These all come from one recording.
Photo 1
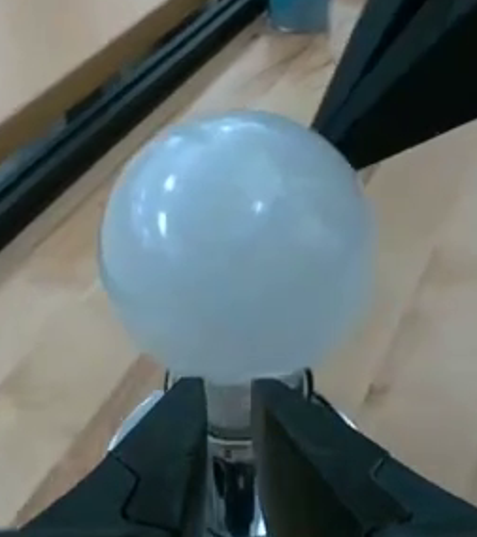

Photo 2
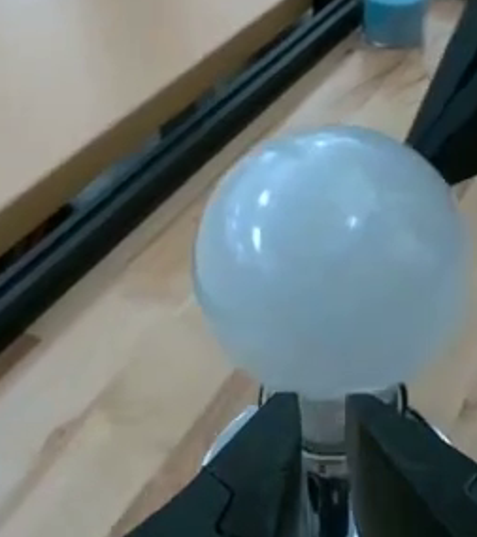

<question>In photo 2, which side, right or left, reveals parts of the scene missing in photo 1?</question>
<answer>left</answer>
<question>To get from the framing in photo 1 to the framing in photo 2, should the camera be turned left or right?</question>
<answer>left</answer>
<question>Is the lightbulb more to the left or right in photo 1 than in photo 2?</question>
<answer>left</answer>
